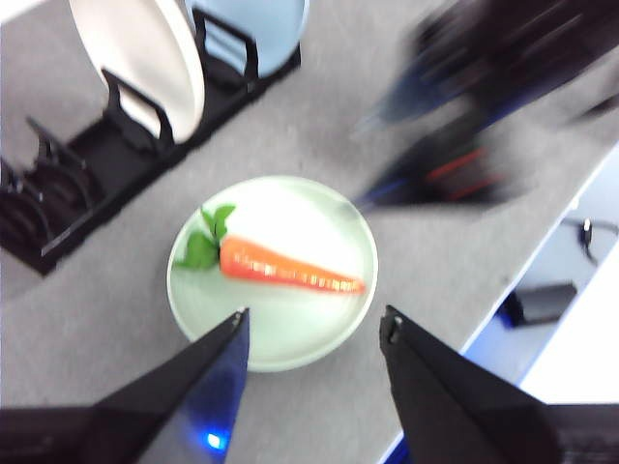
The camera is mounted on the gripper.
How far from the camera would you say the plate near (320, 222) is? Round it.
46 cm
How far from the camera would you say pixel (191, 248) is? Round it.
44 cm
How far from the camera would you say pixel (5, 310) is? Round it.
43 cm
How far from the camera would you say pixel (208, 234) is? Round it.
45 cm
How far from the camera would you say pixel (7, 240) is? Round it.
40 cm
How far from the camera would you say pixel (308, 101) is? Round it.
56 cm
